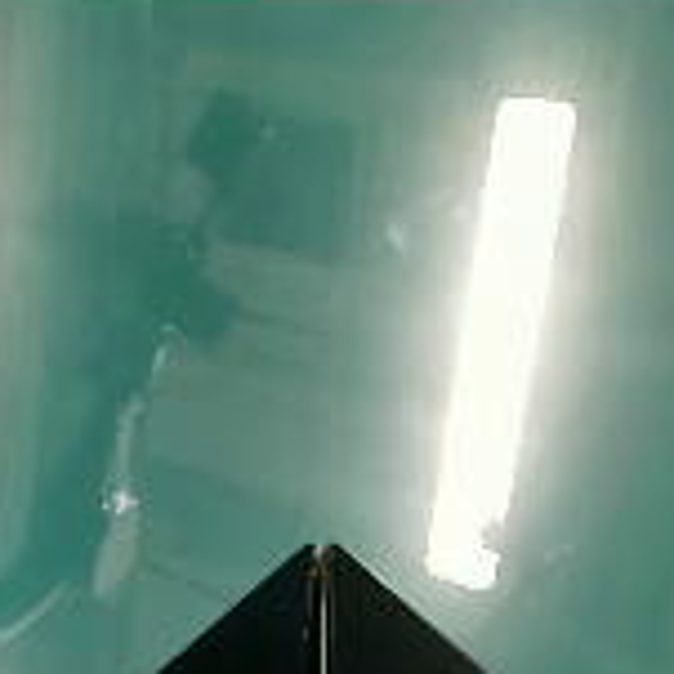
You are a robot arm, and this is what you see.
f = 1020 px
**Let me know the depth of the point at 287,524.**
approx. 37.2 cm

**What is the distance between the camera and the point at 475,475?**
approx. 33.5 cm

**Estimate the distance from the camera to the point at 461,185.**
approx. 32.4 cm

